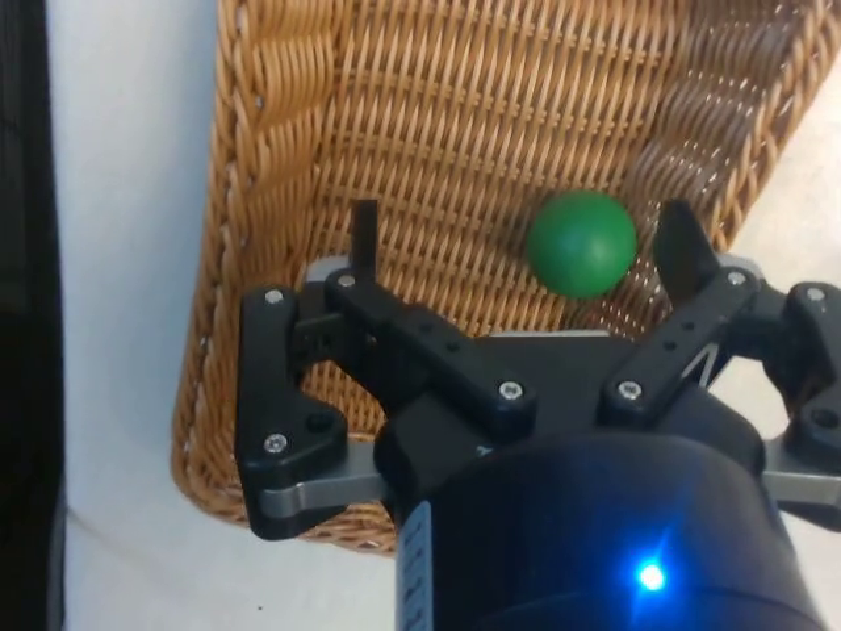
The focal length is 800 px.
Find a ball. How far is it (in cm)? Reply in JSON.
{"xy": [582, 235], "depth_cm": 30.6}
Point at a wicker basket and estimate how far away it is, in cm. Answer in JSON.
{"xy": [456, 112], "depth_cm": 31.5}
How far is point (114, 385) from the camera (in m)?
0.410
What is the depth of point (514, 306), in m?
0.361
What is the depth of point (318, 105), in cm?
31.2
